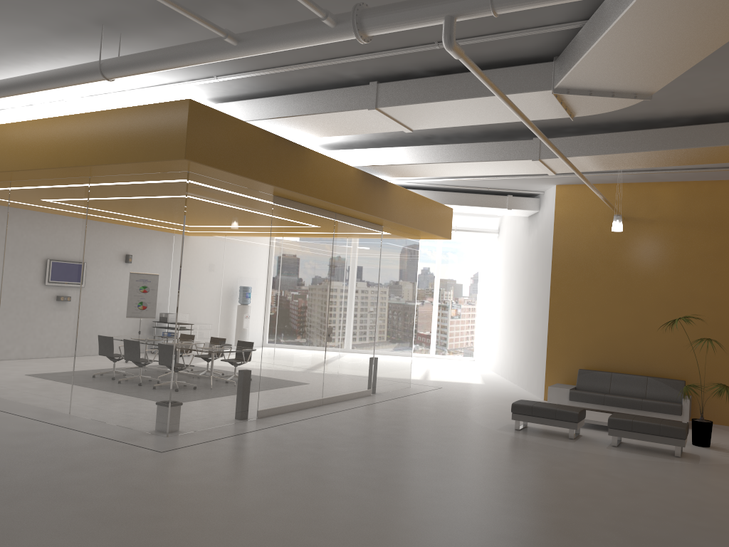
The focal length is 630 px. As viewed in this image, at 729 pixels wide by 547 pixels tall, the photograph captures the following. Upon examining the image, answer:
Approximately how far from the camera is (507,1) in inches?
174

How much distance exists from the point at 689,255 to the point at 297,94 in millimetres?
8224

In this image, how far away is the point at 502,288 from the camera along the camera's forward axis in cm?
1761

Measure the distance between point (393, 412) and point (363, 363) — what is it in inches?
61.7

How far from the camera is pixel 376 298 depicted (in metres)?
12.2

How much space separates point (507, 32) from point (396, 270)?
23.8 feet

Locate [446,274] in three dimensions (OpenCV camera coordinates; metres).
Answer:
(2.74, 0.04, 21.25)

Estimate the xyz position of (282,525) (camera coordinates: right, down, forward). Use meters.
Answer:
(-0.65, 2.02, 5.05)

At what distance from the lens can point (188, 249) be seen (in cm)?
790

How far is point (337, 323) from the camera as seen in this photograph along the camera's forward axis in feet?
36.2

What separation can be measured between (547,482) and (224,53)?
5482 mm

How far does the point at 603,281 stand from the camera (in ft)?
41.5

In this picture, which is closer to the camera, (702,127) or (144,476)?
(144,476)

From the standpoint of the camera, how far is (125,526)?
482 centimetres

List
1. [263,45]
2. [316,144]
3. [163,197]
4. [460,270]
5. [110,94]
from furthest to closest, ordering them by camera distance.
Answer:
[460,270]
[316,144]
[110,94]
[163,197]
[263,45]

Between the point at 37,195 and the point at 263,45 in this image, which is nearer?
the point at 263,45

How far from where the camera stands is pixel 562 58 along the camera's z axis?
243 inches

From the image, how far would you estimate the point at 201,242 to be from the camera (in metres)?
8.10

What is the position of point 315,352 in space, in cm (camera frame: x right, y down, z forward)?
(-82, 130, 1046)

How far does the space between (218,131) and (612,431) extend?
22.1ft

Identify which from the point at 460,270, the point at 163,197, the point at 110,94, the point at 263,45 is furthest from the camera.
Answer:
the point at 460,270

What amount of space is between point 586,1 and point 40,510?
20.1 ft

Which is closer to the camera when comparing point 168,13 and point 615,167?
point 168,13
